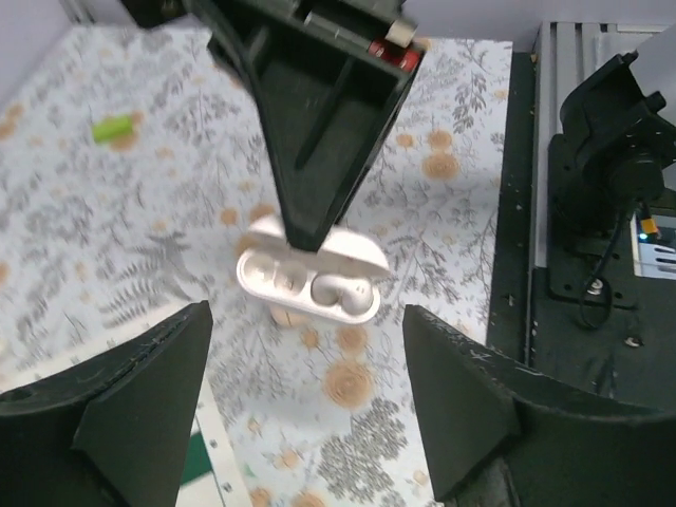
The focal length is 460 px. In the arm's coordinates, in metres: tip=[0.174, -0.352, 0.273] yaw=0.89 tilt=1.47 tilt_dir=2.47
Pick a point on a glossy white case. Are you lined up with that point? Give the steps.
Glossy white case: pixel (311, 280)
Going straight down, the gripper lands at: (360, 461)
Offset right in the picture: about -0.005 m
Offset up in the picture: about 0.037 m
Picture right, in the arm's axes = (cos(yaw), sin(yaw)) = (cos(0.89), sin(0.89)) = (0.629, 0.777)
Picture up, in the arm's axes = (-sin(yaw), cos(yaw)) = (-0.777, 0.629)
Move = offset right * picture right + offset up * picture up = -0.005 * (0.629, 0.777) + 0.037 * (-0.777, 0.629) = (-0.032, 0.019) m
New position = tip + move = (0.174, -0.352) + (-0.032, 0.019) = (0.142, -0.333) m
Length of the move = sqrt((-0.032)^2 + 0.019^2) = 0.037 m
Lined up (within 0.02 m)? 0.037 >= 0.02, so no
